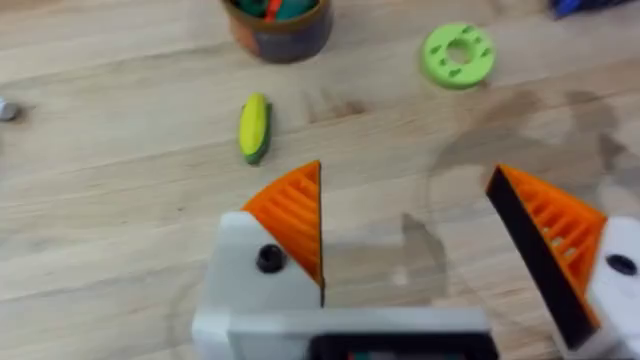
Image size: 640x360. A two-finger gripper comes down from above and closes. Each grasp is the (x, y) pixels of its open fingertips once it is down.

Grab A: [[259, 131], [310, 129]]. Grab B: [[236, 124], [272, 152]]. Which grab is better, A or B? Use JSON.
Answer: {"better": "B", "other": "finger_hits_object"}

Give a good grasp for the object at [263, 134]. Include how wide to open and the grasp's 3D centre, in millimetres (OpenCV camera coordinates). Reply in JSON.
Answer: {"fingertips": [[235, 131], [277, 130]], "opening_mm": 53, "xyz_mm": [-76, -66, 458]}

